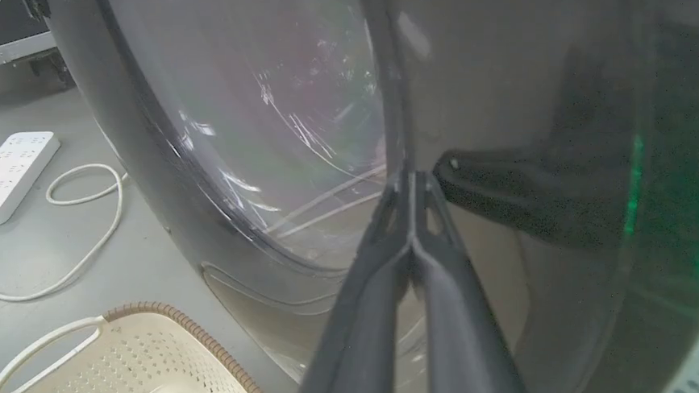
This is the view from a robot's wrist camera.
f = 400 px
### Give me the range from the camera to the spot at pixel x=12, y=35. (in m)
0.896 m from the camera.

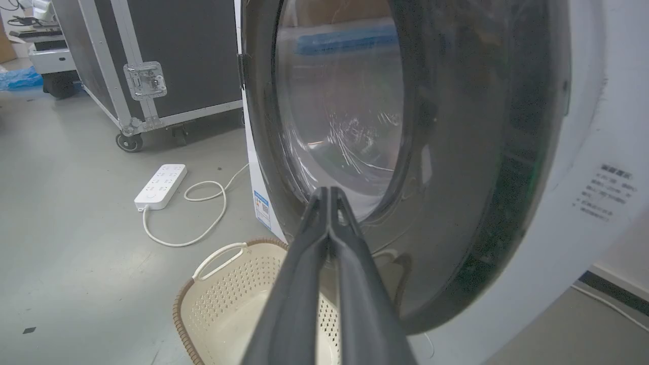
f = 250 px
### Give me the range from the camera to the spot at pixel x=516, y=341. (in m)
0.538 m from the camera.

